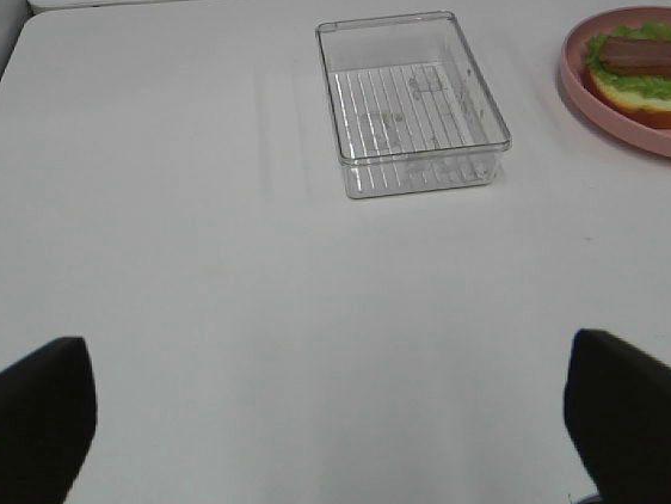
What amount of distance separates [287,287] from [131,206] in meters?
0.154

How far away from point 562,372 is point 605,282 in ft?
0.273

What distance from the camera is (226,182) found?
0.494 metres

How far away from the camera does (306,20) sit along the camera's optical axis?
25.23 inches

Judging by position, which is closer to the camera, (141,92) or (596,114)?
(596,114)

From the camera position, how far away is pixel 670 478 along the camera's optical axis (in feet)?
0.302

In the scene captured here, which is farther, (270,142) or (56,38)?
(56,38)

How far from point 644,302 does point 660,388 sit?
35.9cm

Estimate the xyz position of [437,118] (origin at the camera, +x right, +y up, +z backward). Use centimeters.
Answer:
(9.4, 12.2, -53.6)

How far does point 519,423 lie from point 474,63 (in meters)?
0.296

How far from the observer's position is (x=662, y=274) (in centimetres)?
42.9

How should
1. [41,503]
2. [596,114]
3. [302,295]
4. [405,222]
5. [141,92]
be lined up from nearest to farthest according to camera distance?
[41,503] < [302,295] < [405,222] < [596,114] < [141,92]

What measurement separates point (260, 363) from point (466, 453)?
13.8 centimetres

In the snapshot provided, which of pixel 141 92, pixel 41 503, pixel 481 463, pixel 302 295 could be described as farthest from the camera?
pixel 141 92

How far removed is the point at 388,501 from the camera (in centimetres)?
34.0

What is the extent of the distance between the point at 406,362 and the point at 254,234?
0.155m

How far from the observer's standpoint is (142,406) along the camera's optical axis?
377 mm

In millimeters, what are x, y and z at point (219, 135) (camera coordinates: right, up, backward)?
(-106, 106, -530)

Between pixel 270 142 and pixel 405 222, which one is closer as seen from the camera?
pixel 405 222

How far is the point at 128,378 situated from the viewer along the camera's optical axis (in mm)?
389

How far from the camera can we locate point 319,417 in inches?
14.55

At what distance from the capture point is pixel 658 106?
50.2 cm

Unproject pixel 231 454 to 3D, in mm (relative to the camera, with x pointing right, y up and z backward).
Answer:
(-62, -120, -358)
